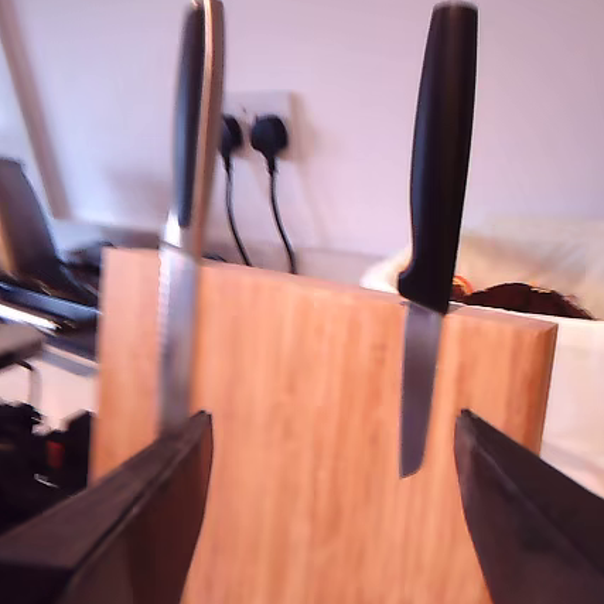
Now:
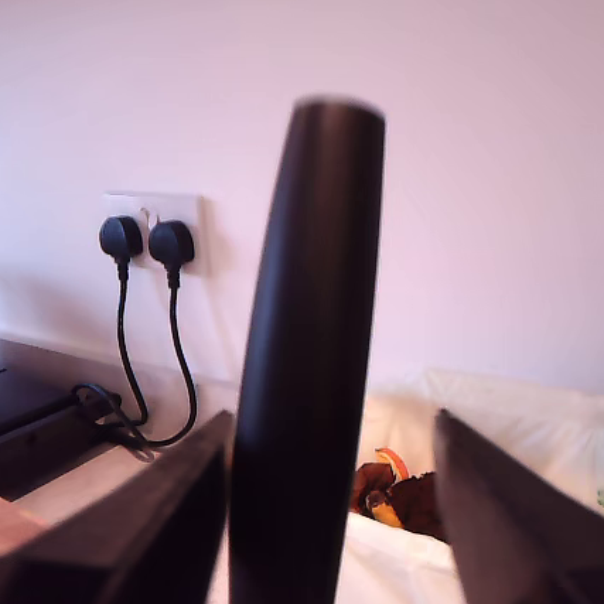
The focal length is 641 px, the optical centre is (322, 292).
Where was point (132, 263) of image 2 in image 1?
[234, 156]
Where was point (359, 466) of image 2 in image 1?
hidden
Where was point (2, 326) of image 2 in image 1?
[124, 220]
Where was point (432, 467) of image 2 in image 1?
[493, 282]
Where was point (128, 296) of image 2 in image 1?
[233, 183]
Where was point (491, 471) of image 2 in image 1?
on the gripper
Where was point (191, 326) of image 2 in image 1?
[286, 204]
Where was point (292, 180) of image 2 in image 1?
[430, 44]
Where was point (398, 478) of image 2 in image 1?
[466, 293]
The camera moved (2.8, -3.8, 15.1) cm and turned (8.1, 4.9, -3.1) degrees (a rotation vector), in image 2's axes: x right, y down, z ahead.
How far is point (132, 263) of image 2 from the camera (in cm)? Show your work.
Match in image 1: (234, 156)
Lens distortion: small
With the camera's turn undone = (234, 156) rotated by (-8.1, -4.9, 3.1) degrees = (185, 241)
Disparity in x = 185 - 132 = 53 px
Pixels from centre = 185 - 322 = -137 px
Depth = (focal length * move right - pixels from centre * move ahead) / disparity = (641 * 2.8 - (-137) * 15.1) / 53 = (1794.8 - (-2068.7)) / 53 = 3863.5 / 53 = 72.9 cm
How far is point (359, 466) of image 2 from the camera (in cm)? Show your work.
Match in image 1: hidden, so can't triangulate
Estimated depth: about 46.6 cm
